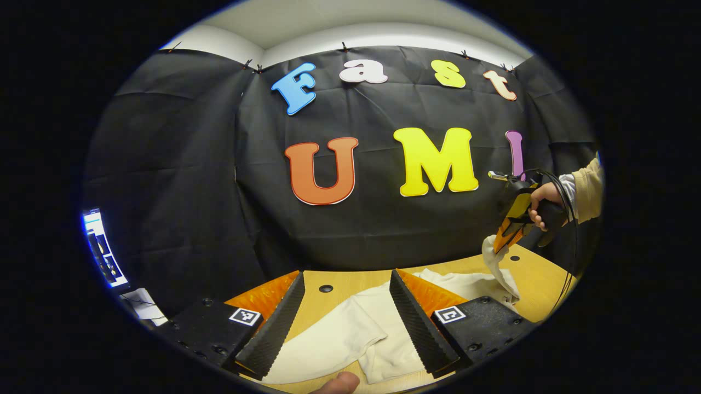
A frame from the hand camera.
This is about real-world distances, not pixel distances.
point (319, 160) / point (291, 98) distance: 40.6 centimeters
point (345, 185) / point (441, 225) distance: 43.3 centimeters
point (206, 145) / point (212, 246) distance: 51.3 centimeters
